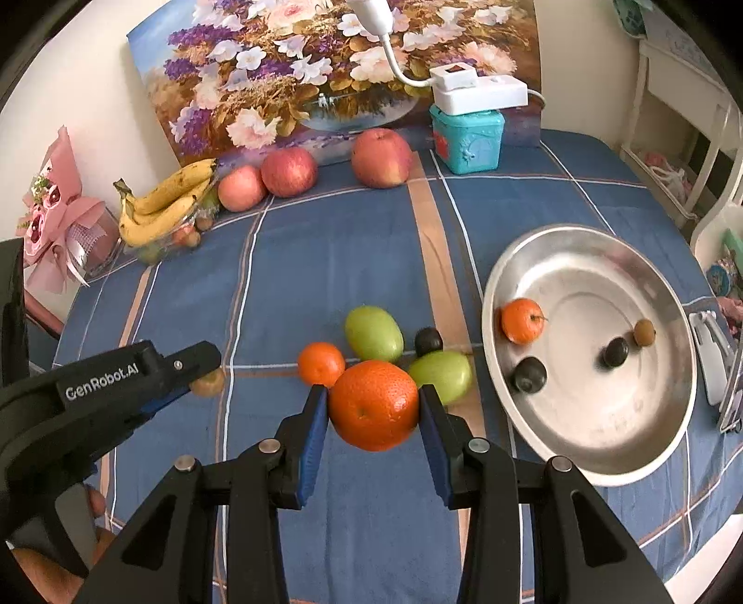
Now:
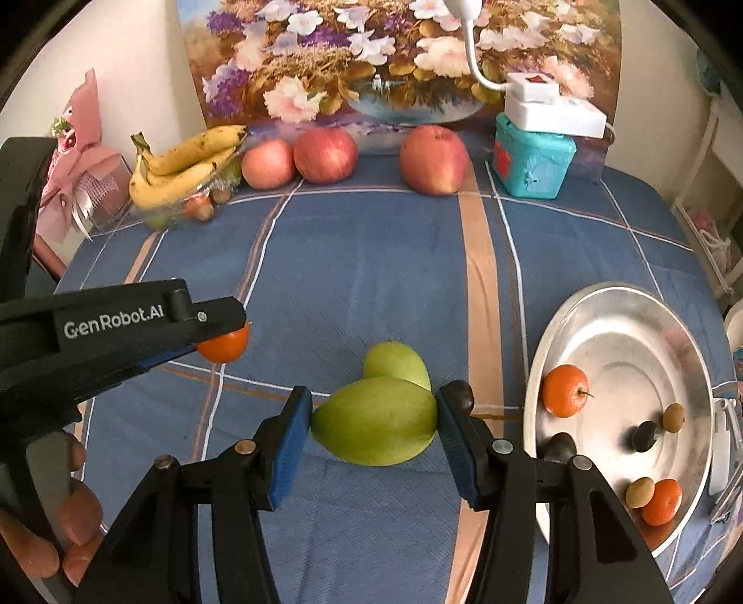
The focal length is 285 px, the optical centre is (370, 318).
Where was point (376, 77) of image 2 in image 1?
[321, 95]
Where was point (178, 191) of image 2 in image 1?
[166, 225]
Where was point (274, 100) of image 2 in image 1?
[237, 131]
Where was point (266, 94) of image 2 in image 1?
[228, 127]
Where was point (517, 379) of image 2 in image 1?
[478, 320]
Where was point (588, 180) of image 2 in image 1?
[528, 146]
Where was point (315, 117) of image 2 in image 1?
[274, 140]
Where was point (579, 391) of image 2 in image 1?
[533, 316]
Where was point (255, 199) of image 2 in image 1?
[235, 220]
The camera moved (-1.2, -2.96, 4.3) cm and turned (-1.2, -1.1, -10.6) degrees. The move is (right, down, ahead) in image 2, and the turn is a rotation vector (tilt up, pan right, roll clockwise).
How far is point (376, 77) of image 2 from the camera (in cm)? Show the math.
Same point in image 1: (321, 95)
Lens distortion: too large to triangulate
Estimated depth ≈ 25.4 cm
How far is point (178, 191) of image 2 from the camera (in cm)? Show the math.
Same point in image 1: (166, 225)
Lens distortion: too large to triangulate
Estimated depth ≈ 27.8 cm
